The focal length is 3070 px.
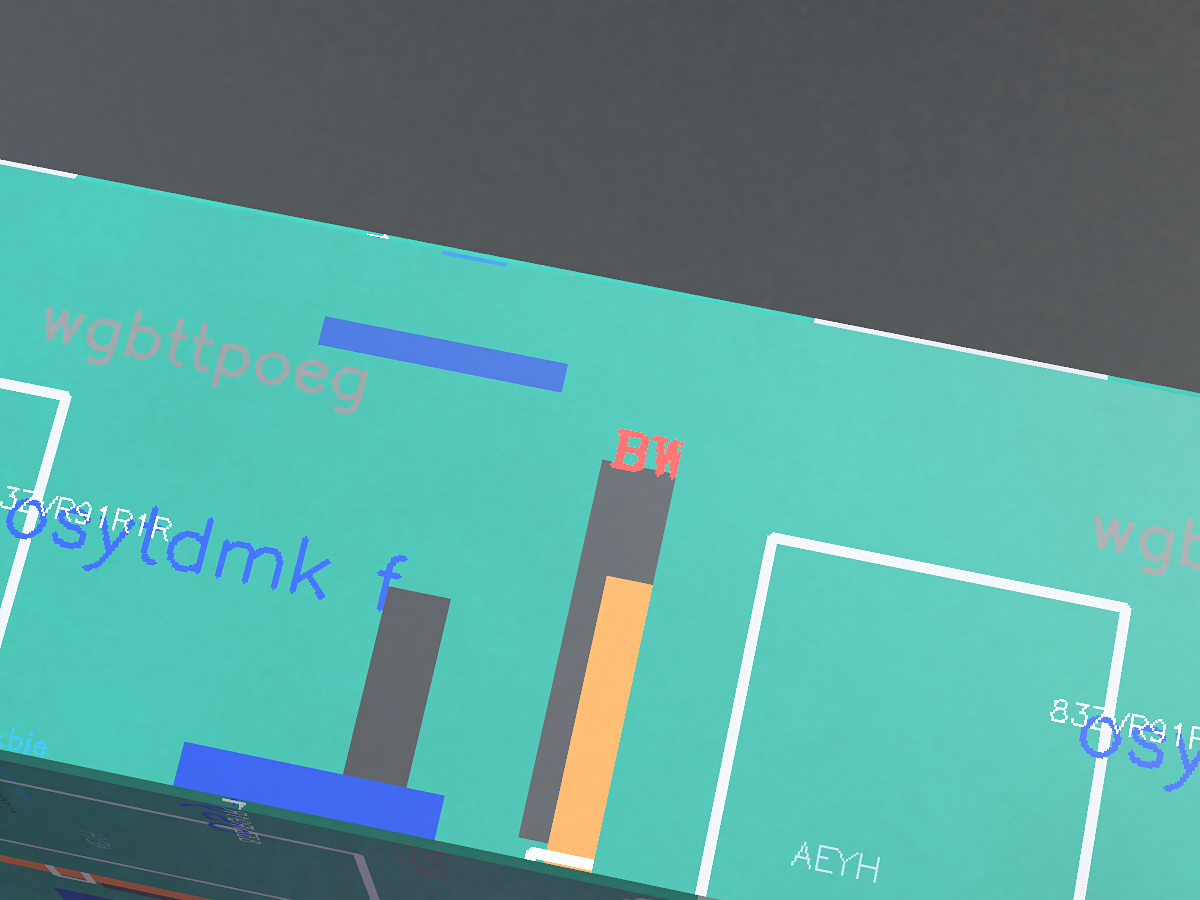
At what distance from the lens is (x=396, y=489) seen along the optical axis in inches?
11.39

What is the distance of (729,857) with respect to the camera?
0.911ft

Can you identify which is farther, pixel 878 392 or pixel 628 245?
pixel 628 245

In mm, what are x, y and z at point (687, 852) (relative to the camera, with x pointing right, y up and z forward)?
(8, -36, 278)

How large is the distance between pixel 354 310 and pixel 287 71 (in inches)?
13.14

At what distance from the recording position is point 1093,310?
0.603 m

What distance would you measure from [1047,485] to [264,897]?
0.095m

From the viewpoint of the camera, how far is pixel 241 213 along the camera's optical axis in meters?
0.298

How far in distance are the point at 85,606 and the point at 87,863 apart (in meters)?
0.050

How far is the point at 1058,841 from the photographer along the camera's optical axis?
0.912 feet

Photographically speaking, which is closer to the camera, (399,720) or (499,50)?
(399,720)

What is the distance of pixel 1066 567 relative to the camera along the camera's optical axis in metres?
0.287

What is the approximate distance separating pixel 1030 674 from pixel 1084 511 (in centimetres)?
1.7

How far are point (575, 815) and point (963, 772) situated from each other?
0.036m

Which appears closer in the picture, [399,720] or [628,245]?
[399,720]

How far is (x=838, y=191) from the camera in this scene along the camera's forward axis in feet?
2.007

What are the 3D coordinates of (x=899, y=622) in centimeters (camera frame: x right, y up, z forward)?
(2.8, -1.6, 28.5)

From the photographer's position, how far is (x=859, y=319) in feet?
1.977

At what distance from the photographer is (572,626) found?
285mm

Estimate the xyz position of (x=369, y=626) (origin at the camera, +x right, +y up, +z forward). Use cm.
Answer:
(-2.1, -1.6, 28.5)

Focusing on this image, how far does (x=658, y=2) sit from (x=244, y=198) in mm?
93
